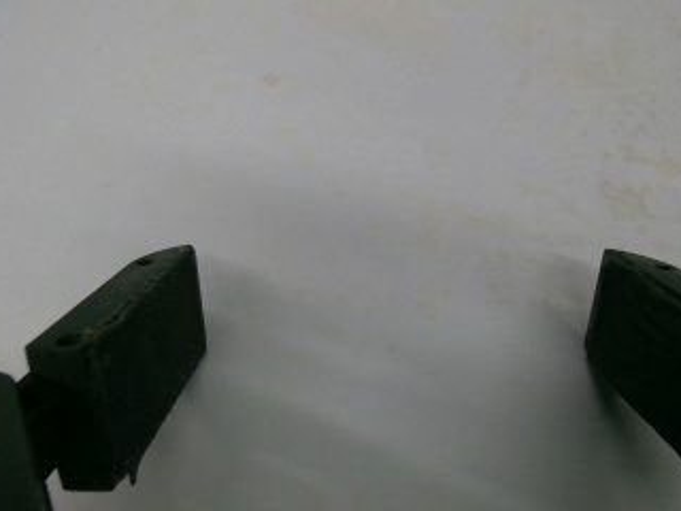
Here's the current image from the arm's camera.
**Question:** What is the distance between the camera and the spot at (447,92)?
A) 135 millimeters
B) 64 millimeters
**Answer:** A) 135 millimeters

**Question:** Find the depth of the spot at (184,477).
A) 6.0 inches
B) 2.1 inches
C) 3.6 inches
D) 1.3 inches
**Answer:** C) 3.6 inches

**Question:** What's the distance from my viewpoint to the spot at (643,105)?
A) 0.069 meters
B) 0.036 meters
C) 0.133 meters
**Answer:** C) 0.133 meters

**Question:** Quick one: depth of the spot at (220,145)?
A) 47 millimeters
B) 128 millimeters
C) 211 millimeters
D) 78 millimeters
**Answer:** B) 128 millimeters

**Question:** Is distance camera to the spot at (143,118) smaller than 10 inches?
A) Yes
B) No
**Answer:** A) Yes

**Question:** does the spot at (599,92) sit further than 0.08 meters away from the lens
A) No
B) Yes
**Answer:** B) Yes

